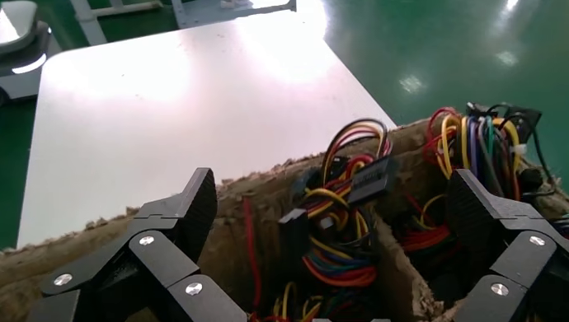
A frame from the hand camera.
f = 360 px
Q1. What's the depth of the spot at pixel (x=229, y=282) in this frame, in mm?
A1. around 222 millimetres

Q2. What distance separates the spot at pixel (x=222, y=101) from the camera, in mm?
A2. around 667 millimetres

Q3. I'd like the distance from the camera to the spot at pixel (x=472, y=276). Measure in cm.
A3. around 20.2 centimetres

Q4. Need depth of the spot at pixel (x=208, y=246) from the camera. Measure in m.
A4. around 0.199 metres

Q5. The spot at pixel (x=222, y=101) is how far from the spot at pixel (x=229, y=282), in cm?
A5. around 48.8 centimetres

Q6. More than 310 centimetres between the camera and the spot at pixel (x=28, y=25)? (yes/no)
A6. no

